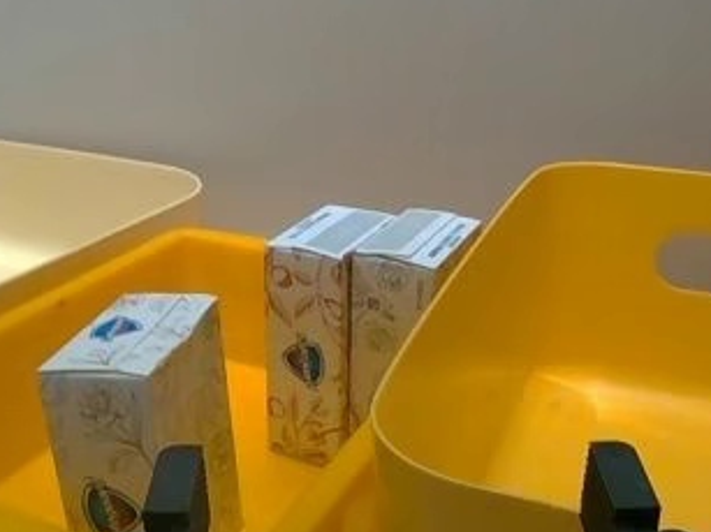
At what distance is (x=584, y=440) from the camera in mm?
430

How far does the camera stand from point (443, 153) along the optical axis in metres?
0.510

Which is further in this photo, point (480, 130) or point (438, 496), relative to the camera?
point (480, 130)

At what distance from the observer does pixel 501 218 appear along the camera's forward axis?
0.361 meters

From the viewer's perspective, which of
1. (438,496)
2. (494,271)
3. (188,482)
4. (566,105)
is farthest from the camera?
(566,105)

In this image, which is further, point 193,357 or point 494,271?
point 494,271

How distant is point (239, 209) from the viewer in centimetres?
57.5

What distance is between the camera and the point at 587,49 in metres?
0.463

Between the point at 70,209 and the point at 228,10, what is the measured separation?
174 mm

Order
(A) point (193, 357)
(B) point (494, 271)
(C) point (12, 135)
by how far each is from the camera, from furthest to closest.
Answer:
(C) point (12, 135) → (B) point (494, 271) → (A) point (193, 357)

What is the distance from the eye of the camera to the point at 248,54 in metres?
0.536

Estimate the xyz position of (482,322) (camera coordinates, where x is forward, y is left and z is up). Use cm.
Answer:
(35.4, -4.9, -2.2)

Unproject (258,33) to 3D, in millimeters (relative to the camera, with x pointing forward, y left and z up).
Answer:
(530, 56, 135)

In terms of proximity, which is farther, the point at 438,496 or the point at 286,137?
the point at 286,137

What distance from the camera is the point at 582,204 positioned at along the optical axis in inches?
17.66

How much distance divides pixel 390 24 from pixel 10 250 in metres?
0.310

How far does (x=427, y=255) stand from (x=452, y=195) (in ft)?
0.548

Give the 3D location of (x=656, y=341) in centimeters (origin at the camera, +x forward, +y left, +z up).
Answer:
(45.9, -15.1, -3.8)

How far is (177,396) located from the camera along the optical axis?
0.277 m

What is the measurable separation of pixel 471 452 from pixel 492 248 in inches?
3.23

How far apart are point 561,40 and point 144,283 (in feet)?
0.797

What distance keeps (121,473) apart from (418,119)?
29.9 centimetres

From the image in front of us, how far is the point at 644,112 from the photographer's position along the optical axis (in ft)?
1.519
